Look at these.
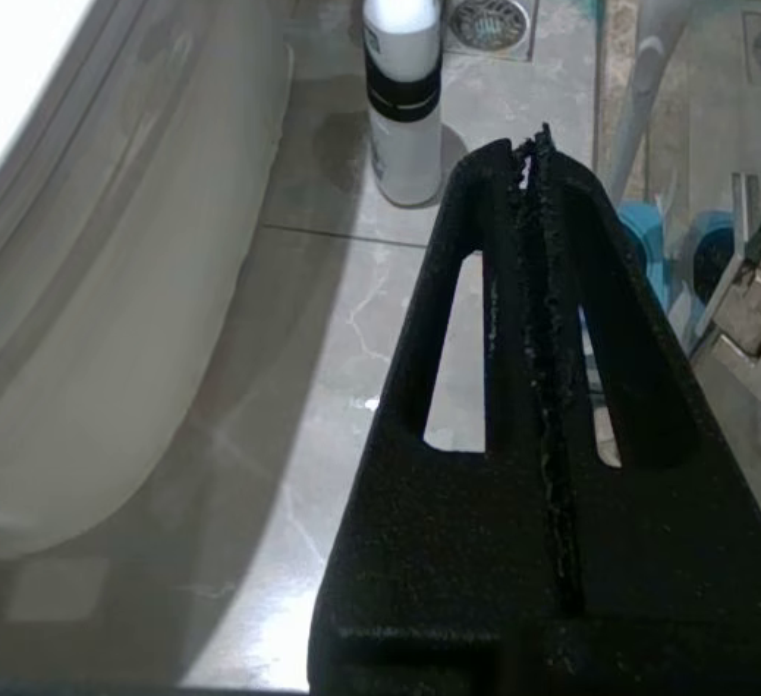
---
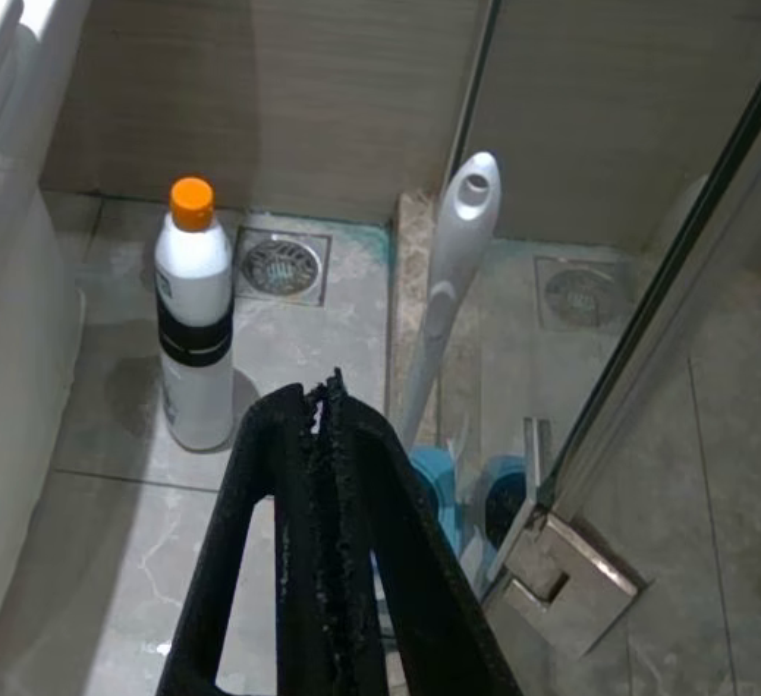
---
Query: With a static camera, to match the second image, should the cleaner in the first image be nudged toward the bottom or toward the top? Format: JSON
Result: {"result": "toward the bottom"}
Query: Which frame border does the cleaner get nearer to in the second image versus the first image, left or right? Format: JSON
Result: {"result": "left"}
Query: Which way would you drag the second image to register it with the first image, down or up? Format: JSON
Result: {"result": "up"}
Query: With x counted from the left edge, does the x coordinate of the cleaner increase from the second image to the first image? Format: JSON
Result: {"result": "yes"}
